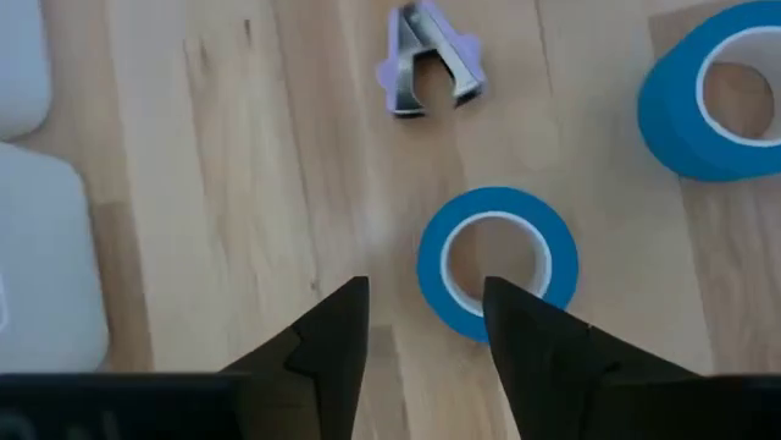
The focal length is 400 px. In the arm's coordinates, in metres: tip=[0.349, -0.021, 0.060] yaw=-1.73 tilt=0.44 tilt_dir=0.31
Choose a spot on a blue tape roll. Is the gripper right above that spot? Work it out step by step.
Blue tape roll: at (499, 259)
Where the gripper would land: (445, 277)
Gap right in the picture ≈ 0.022 m
Gap up in the picture ≈ 0.006 m
Picture right, in the arm's axes = (cos(yaw), sin(yaw)) = (cos(-1.73), sin(-1.73)) = (-0.159, -0.987)
Picture up, in the arm's axes = (-sin(yaw), cos(yaw)) = (0.987, -0.159)
Move = gap right × picture right + gap up × picture up = 0.022 × (-0.159, -0.987) + 0.006 × (0.987, -0.159) = (0.002, -0.023) m
New position = tip + move = (0.349, -0.021) + (0.002, -0.023) = (0.351, -0.044) m
Distance to move = √(0.002² + (-0.023)²) = 0.023 m
Lined up (within 0.02 m)? 0.023 ≥ 0.02, so no
